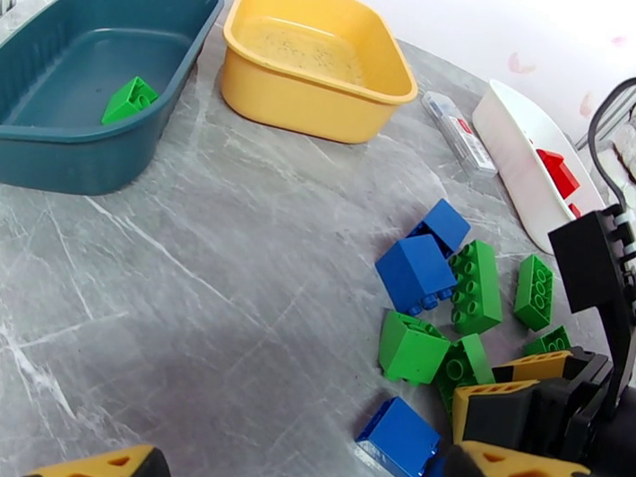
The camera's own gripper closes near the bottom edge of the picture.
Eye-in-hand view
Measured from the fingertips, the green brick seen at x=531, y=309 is 25 cm away.
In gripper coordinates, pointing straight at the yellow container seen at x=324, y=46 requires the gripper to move up.
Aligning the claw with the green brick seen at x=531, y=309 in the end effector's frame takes 18 cm right and 6 cm down.
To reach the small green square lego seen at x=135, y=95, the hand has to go left.
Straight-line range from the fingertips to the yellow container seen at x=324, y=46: 43 cm.
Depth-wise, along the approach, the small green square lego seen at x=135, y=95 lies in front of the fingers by 19 cm.
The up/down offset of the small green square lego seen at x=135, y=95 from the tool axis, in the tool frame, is 10 cm up.
